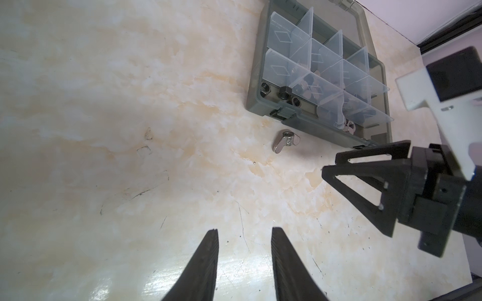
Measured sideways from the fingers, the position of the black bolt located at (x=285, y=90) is 7.0 cm to the right.
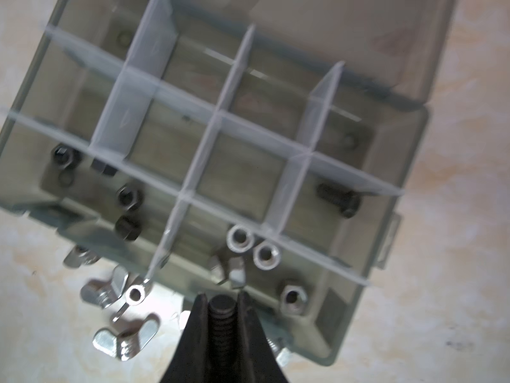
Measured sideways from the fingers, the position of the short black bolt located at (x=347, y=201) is 10.4 cm to the right.
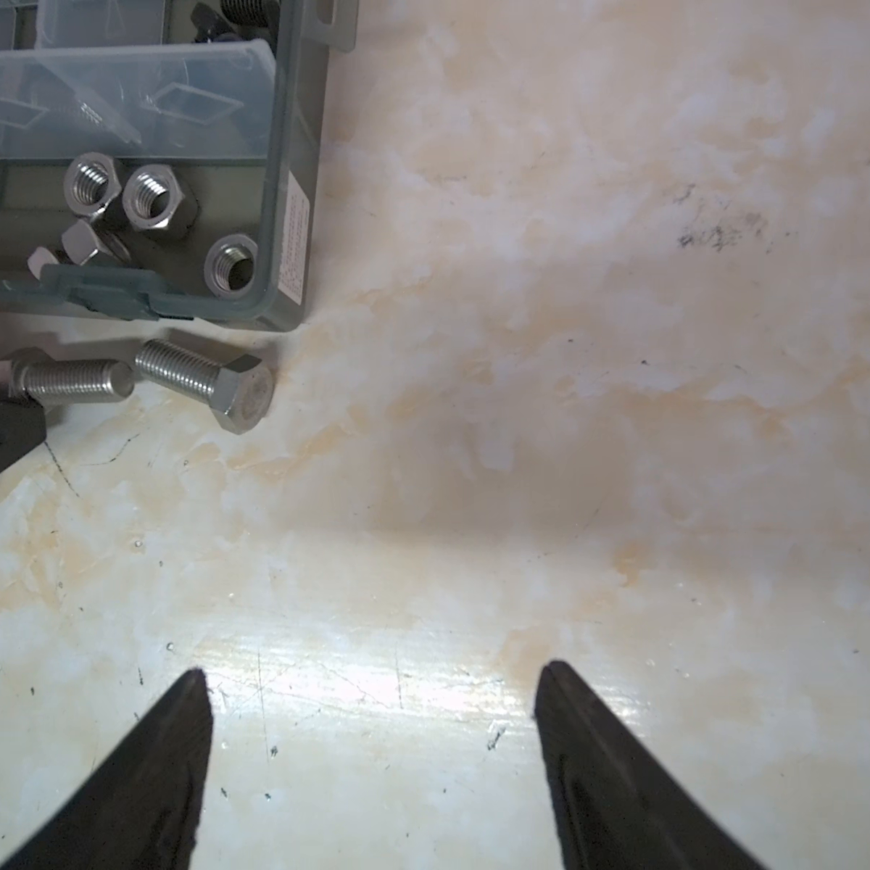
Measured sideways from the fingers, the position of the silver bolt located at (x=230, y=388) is 5.2 cm to the left.
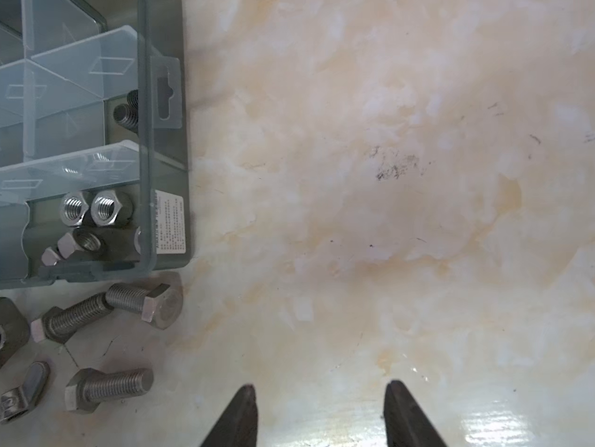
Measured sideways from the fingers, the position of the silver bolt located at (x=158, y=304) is 10.5 cm to the left.
